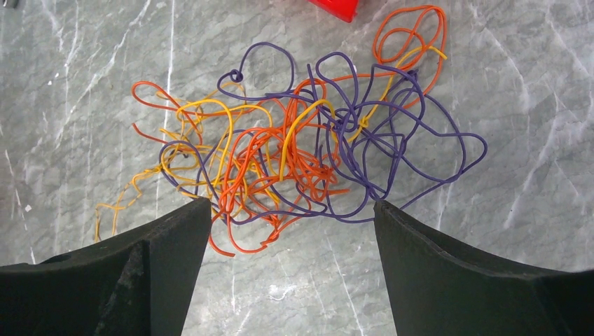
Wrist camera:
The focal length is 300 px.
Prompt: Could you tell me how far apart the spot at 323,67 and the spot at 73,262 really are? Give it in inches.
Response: 8.0 inches

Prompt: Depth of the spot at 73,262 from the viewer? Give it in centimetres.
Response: 7.0 centimetres

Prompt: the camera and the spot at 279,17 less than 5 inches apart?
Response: no

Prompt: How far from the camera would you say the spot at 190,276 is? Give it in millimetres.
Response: 122 millimetres

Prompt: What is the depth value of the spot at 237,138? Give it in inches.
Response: 9.1 inches

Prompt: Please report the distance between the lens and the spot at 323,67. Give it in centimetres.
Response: 23.3 centimetres

